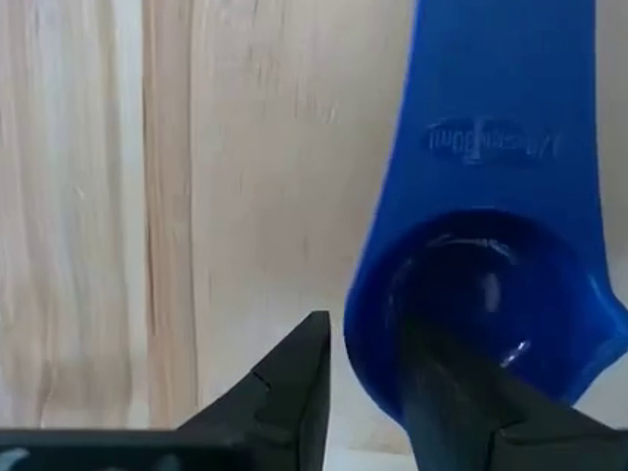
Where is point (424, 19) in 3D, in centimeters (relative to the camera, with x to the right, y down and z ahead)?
(2.1, -4.2, 9.3)

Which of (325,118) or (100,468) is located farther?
(325,118)

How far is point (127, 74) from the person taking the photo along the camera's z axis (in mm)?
118

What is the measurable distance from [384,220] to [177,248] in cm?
5.8

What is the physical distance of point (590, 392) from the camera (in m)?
0.12

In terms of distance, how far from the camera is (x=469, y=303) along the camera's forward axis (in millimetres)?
107

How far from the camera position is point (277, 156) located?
4.66 inches

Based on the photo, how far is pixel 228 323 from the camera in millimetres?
129

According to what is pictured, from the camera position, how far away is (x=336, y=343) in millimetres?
128

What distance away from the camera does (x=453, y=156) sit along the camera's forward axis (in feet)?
0.31

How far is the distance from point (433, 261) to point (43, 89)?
104 mm

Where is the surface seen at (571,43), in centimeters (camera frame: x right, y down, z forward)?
(5.0, -3.7, 9.1)

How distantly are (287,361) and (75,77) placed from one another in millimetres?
91

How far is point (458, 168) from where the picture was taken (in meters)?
0.09

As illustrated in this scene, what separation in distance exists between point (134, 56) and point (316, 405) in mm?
93

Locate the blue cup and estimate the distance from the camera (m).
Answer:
[489, 262], 0.106 m

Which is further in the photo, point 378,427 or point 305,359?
point 378,427
